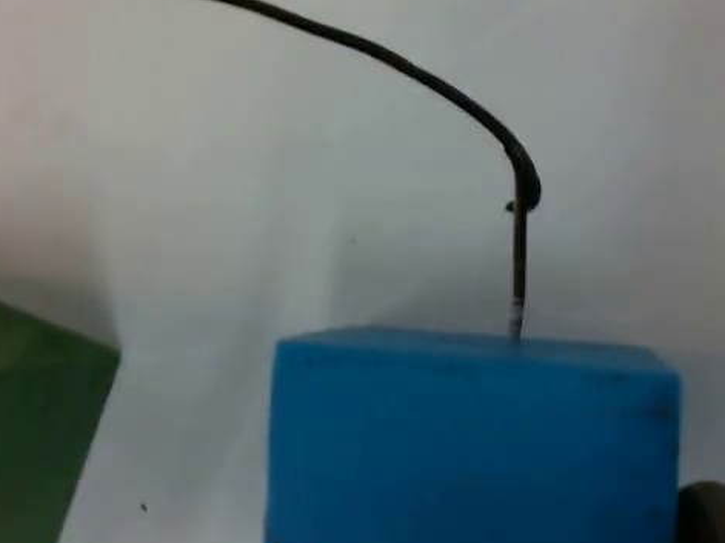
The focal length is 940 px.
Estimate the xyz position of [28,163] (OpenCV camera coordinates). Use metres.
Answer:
(-0.064, -0.021, 0.183)

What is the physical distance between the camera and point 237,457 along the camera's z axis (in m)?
0.172

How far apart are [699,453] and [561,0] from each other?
81 millimetres

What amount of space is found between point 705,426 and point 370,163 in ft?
0.240

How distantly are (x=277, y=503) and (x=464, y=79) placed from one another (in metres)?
0.086

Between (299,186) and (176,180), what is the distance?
2.4cm

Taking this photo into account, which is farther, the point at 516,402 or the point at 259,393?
the point at 259,393

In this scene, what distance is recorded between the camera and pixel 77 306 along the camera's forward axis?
17.9cm

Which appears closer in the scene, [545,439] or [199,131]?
[545,439]

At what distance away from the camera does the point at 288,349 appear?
11.6cm

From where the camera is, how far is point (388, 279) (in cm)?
16.8

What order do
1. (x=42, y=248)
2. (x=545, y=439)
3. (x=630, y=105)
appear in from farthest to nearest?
(x=42, y=248) > (x=630, y=105) > (x=545, y=439)

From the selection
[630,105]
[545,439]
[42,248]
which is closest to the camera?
[545,439]

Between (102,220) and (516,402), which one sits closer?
(516,402)

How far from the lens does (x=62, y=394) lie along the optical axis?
163mm

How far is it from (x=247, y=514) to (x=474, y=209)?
69 mm

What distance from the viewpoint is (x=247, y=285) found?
17.3cm

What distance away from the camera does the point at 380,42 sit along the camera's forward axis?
0.169 metres

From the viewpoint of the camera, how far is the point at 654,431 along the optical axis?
10.6cm

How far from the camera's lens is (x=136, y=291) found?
0.177 meters

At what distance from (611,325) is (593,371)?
0.054m

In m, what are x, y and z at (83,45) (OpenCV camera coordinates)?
(-0.053, -0.043, 0.181)

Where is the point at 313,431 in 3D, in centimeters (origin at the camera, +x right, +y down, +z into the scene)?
(-0.6, 2.0, 11.4)
